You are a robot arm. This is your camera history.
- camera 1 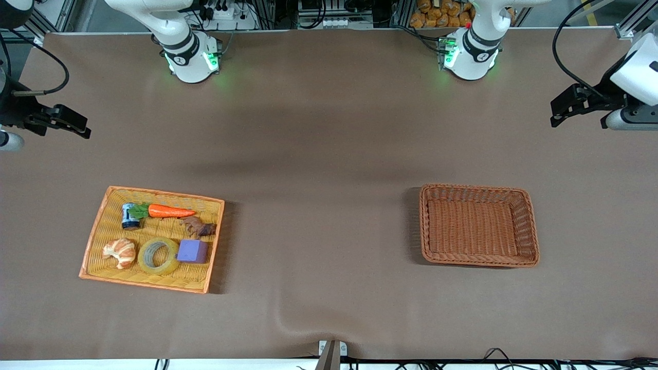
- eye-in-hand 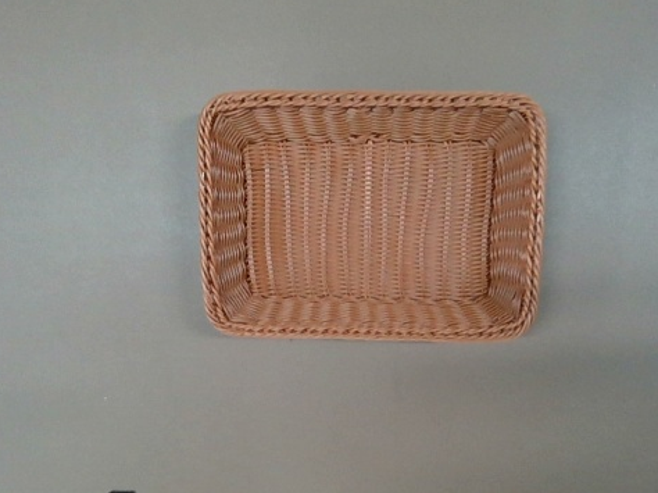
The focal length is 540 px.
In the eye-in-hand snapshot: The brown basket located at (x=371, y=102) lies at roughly 53.0 cm from the camera.
